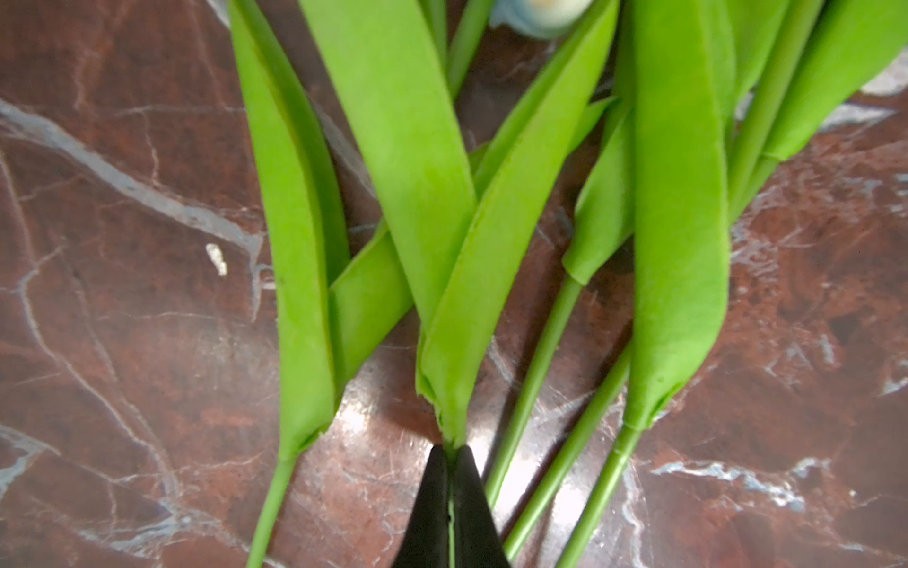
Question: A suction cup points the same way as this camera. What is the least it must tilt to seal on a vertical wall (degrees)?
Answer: 77

